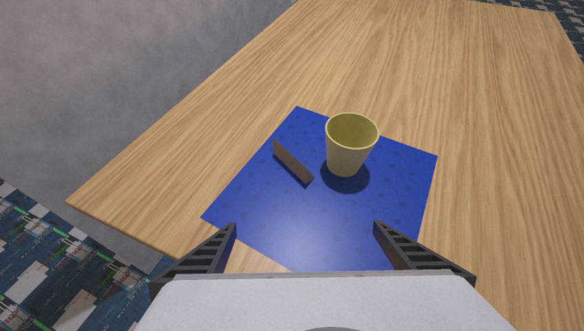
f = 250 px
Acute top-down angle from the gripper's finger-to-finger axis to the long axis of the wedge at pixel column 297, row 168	51°
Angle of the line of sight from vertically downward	39°
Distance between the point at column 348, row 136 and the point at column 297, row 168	12 centimetres
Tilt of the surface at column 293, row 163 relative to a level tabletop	90°
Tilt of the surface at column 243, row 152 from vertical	90°
